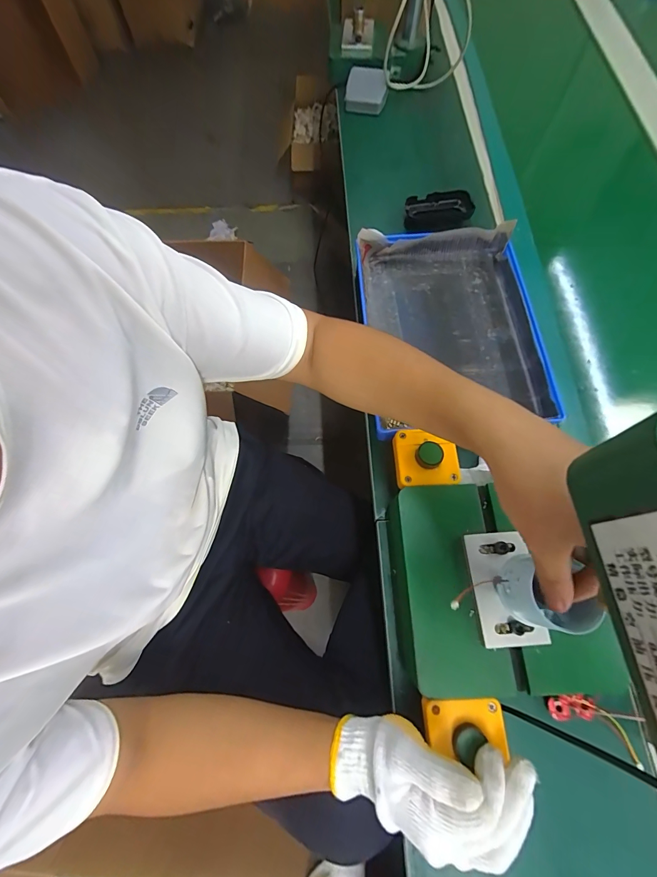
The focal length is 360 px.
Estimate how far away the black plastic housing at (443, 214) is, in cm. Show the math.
Edge pixels: (404, 215), (475, 208)
True size ≈ 11.9 cm
Size in the image = √((475 − 404)² + (215 − 208)²) = 71 px
Depth = focal length × true size / size in the image = 360 × 11.9 / 71 = 60.3 cm
